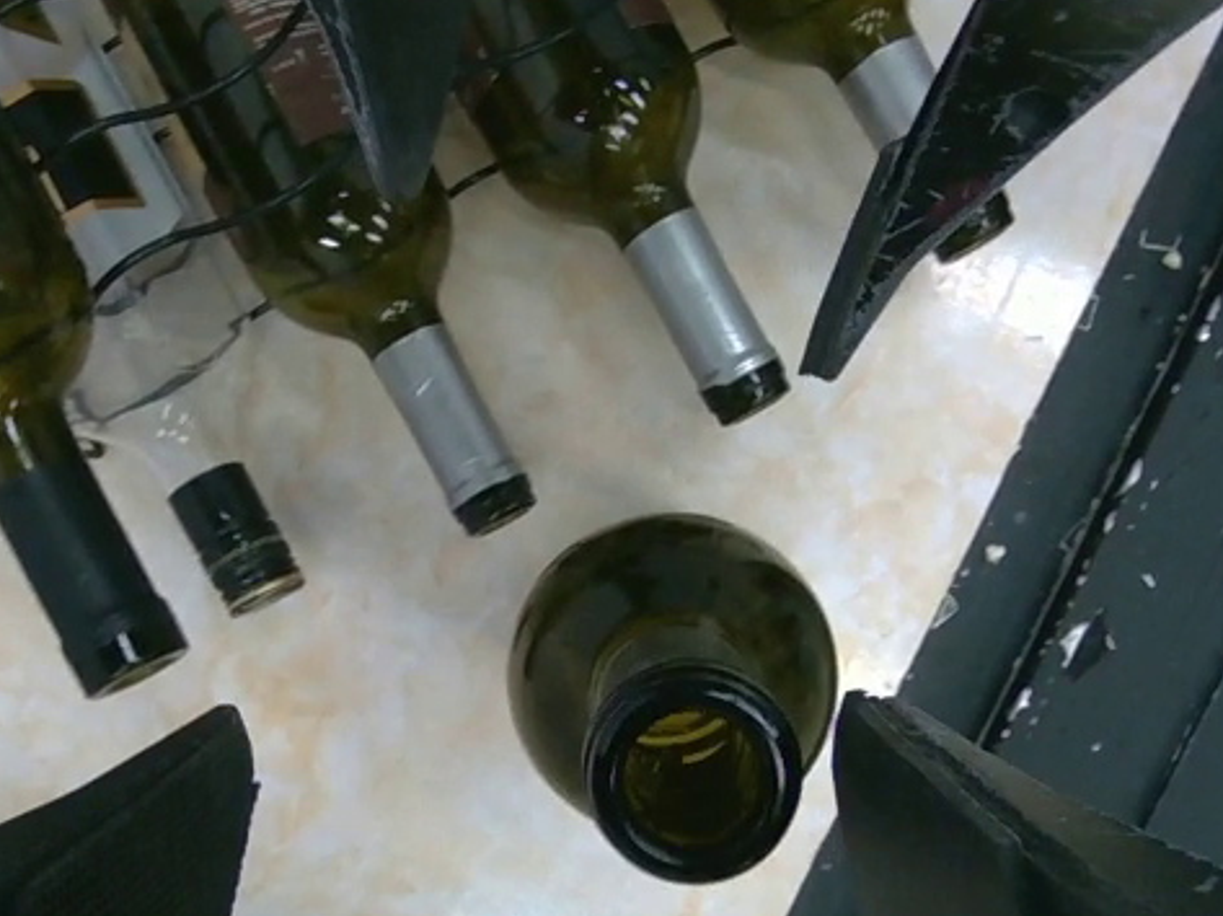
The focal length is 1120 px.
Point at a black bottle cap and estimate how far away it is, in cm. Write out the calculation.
Pixel: (221, 511)
Opposite edges: (202, 476), (270, 601)
Size in the image = √((270 − 202)² + (601 − 476)²) = 142 px
Physical size ≈ 4.8 cm
Distance from the camera = focal length × physical size ÷ size in the image = 1120 × 4.8 ÷ 142 = 37.9 cm
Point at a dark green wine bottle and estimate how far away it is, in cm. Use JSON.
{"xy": [342, 252], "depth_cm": 36.4}
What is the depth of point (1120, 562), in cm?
41.5
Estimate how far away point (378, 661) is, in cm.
44.1
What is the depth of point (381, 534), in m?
0.439
